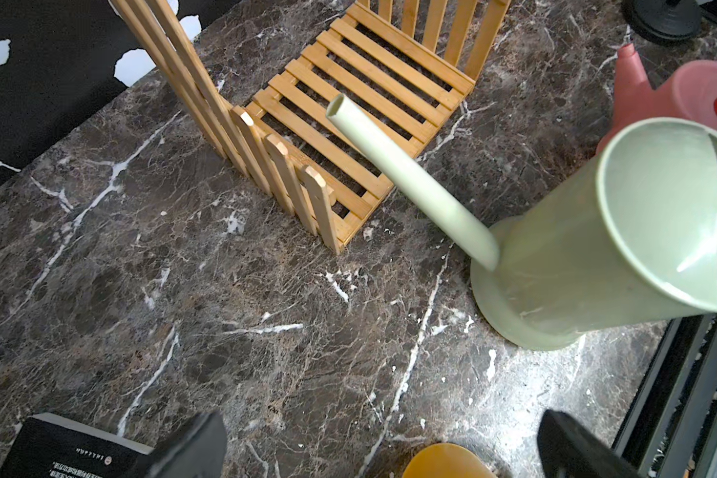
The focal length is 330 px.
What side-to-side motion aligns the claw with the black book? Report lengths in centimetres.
28.6 left

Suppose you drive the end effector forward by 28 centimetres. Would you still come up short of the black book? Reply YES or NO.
NO

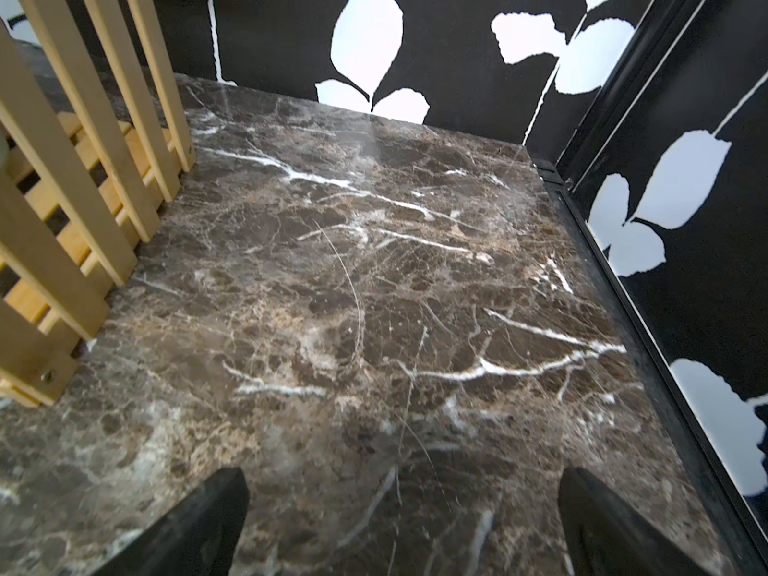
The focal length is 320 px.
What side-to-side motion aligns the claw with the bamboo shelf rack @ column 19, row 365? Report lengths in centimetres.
16.2 left

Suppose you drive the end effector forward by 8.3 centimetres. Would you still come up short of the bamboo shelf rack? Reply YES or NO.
NO

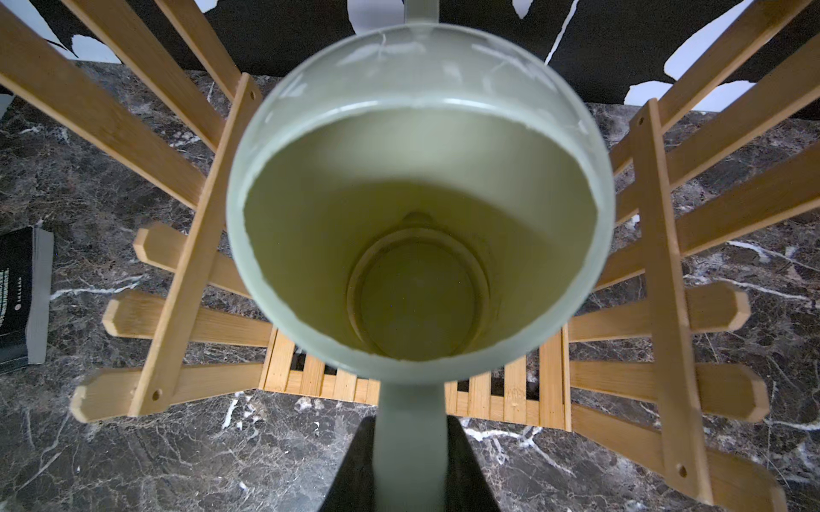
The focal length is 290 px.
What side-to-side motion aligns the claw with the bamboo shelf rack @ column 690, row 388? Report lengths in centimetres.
13.9 right

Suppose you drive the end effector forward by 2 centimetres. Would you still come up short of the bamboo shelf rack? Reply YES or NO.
YES

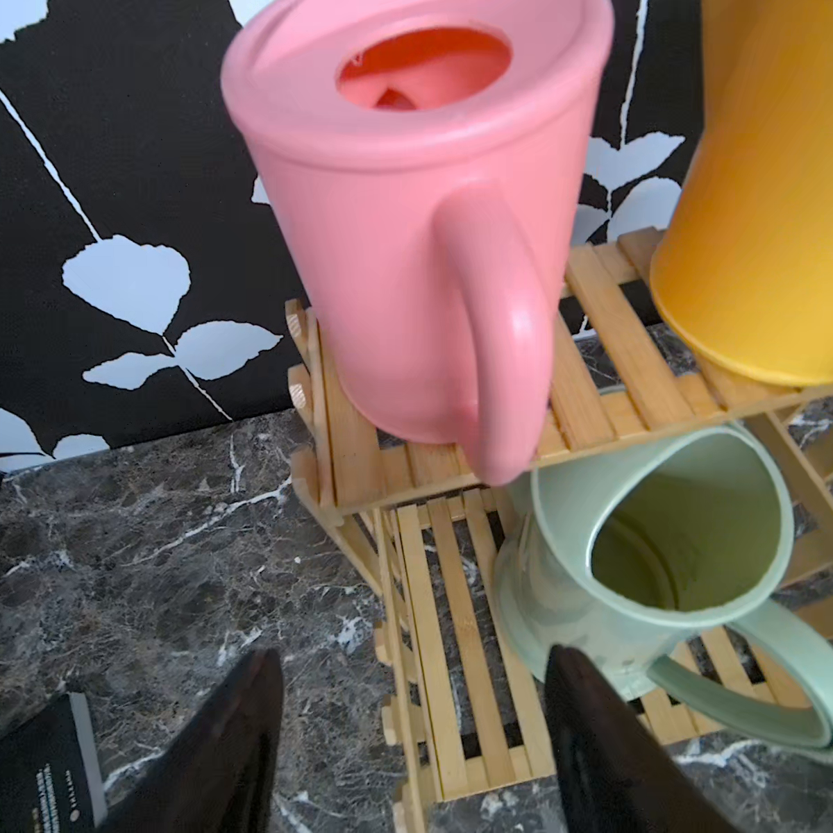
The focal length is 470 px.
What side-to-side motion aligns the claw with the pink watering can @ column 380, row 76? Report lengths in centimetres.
0.9 left

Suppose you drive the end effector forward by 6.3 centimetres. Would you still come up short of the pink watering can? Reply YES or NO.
YES

